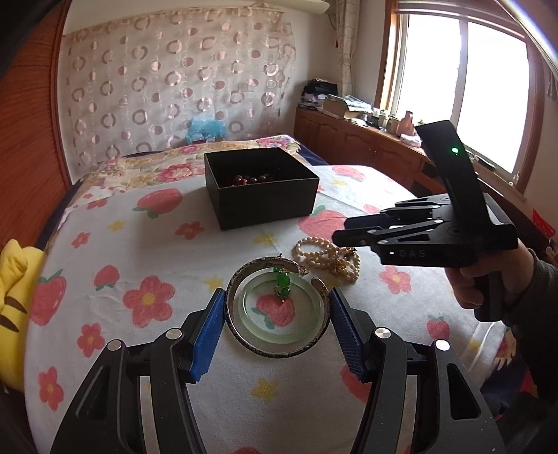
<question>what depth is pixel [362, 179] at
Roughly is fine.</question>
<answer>Around 43 centimeters</answer>
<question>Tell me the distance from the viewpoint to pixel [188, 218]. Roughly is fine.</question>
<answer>Around 26 centimeters</answer>
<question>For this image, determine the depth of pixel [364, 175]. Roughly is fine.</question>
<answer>Around 45 centimeters</answer>
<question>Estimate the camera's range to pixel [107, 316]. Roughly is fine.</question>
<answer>Around 14 centimeters</answer>
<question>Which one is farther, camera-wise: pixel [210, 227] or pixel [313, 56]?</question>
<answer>Pixel [313, 56]</answer>
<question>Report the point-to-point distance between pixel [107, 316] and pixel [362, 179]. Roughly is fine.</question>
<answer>Around 49 centimeters</answer>
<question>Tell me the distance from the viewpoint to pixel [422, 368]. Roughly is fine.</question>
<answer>Around 6 centimeters</answer>
